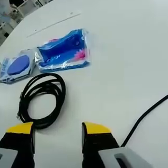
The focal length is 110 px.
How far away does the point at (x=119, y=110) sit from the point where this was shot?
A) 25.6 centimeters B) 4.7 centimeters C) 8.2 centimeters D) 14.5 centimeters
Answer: D
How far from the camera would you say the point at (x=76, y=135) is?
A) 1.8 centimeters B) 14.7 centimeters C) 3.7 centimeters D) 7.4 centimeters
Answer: B
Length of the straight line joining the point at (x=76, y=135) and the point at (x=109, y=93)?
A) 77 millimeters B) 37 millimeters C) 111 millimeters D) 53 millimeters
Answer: A
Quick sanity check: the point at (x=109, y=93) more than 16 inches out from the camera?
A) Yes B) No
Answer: B
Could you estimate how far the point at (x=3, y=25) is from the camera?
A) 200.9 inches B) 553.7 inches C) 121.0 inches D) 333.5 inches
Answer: C
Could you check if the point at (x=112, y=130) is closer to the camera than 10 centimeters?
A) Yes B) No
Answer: B
